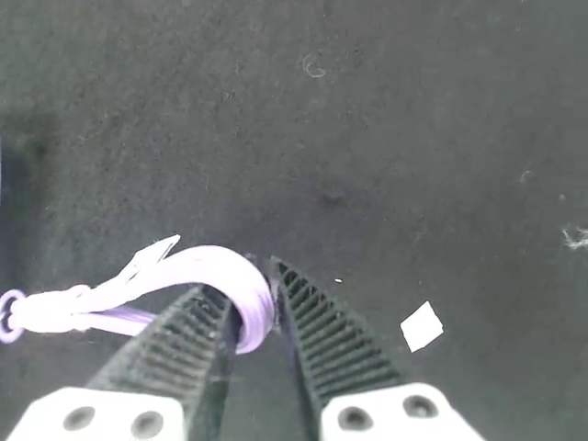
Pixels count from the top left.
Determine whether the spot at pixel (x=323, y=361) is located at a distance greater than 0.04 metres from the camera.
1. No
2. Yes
2.
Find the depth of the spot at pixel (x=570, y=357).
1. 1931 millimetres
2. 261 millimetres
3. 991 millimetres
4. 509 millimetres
2.
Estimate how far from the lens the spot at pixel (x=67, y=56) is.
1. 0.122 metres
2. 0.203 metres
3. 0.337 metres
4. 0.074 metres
2.
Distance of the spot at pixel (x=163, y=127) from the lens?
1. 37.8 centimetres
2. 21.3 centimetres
2.
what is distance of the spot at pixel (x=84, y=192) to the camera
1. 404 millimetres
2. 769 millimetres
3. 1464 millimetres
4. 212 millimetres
4.
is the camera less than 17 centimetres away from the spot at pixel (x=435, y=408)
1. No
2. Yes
2.
